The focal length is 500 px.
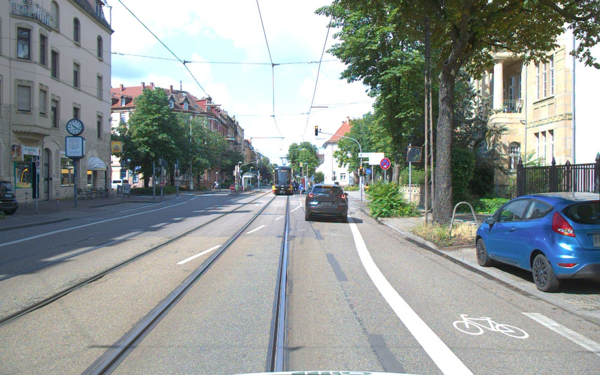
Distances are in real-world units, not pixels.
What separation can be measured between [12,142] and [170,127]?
35.3 m

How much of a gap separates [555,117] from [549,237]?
75.6ft

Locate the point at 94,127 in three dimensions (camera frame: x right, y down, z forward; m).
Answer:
(-18.62, -4.82, 44.63)

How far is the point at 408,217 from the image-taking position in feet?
78.6

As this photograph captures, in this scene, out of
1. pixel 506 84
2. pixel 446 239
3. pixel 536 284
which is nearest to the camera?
pixel 536 284

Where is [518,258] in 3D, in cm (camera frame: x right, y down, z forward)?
(371, 122, 874)

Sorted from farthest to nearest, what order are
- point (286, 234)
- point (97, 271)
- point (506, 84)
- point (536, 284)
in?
point (506, 84)
point (286, 234)
point (97, 271)
point (536, 284)

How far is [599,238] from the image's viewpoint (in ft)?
24.1

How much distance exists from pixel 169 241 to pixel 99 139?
35757mm

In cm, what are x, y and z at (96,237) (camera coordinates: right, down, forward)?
(-595, 145, 1440)

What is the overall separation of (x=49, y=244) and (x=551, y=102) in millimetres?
26308

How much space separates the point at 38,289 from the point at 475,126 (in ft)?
99.5

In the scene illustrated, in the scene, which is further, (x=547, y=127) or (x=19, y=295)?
(x=547, y=127)

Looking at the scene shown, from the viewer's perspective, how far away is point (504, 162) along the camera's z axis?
103ft

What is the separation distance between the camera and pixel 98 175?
4563cm

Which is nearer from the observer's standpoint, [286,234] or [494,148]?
[286,234]

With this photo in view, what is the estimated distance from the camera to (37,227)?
769 inches

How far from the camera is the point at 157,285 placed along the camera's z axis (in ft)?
25.0

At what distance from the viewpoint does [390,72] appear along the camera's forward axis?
2225 cm

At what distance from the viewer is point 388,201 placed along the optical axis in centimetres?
2480

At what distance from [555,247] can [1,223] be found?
19457 millimetres

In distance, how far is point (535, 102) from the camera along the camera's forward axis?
30.4m
